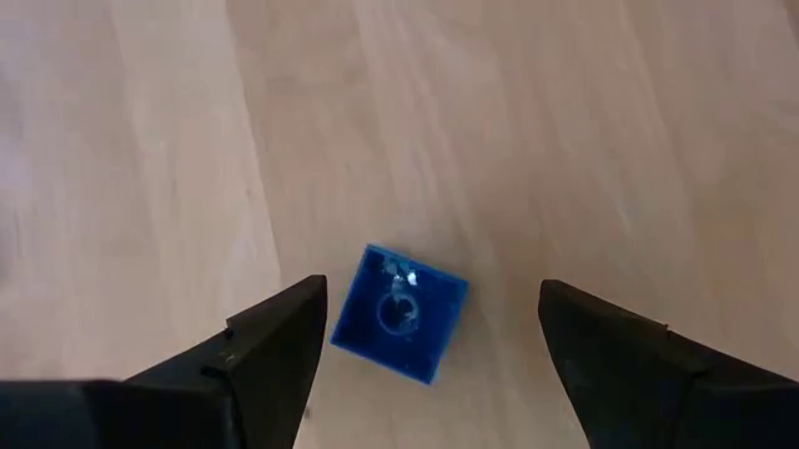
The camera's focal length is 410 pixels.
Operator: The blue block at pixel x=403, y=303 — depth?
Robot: About 12.9 centimetres.
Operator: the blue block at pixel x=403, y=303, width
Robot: About 3.4 centimetres.
